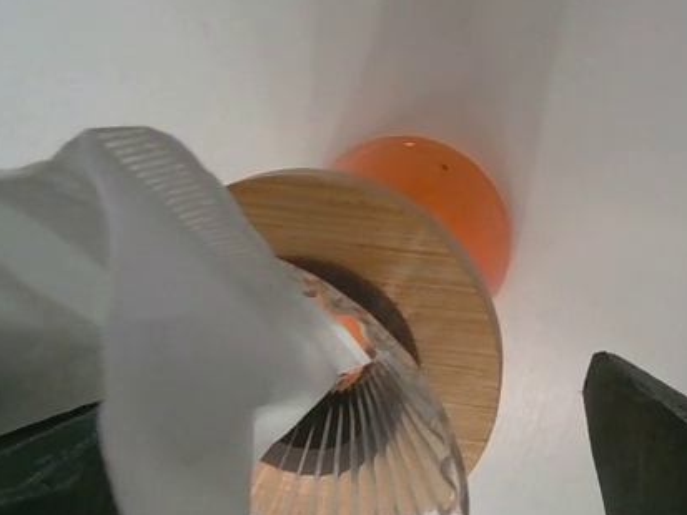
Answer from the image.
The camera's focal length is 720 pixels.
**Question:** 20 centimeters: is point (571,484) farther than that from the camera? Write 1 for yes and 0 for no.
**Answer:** 1

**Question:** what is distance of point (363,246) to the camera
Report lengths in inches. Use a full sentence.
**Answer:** The depth of point (363,246) is 6.6 inches.

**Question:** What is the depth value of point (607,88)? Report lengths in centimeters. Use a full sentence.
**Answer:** In this image, the depth of point (607,88) is roughly 27.4 centimeters.

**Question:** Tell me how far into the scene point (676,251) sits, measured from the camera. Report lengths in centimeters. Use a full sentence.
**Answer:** The distance between the lens and point (676,251) is 28.4 centimeters.

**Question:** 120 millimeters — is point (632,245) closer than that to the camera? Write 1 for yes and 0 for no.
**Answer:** 0

